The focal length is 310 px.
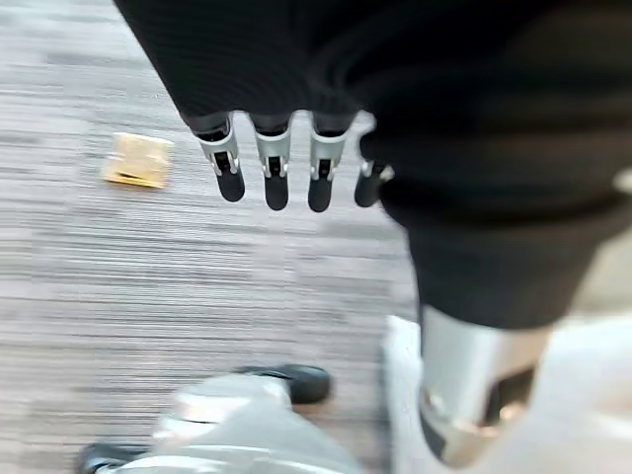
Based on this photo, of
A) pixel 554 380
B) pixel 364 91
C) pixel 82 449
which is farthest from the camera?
pixel 82 449

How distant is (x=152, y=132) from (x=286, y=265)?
1.248ft

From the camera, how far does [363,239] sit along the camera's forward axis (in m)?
0.638

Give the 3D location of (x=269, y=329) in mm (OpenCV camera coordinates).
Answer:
(-102, 140, 580)

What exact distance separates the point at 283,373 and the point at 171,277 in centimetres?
27.2

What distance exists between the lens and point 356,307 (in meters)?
0.608

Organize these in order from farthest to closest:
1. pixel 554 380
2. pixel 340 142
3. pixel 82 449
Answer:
pixel 82 449, pixel 554 380, pixel 340 142

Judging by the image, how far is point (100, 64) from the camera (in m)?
0.643

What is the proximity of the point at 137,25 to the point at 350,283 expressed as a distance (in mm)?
567

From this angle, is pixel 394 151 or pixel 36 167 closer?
pixel 394 151

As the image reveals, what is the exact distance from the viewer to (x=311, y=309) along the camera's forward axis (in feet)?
1.957

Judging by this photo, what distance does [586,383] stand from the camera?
1.027 ft

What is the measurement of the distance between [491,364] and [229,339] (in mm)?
543

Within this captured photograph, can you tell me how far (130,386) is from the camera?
52.9 centimetres

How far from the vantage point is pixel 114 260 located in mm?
566

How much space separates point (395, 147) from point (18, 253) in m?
0.740

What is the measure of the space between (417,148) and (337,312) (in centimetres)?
55.7

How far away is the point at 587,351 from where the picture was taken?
32.0 cm

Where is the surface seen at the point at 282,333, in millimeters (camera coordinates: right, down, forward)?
(-76, 148, 581)

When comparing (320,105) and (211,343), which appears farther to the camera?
(211,343)

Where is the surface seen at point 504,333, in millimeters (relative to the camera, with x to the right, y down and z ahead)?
(47, 20, 81)

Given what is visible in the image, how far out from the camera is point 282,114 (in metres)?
0.091

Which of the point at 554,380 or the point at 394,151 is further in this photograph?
the point at 554,380
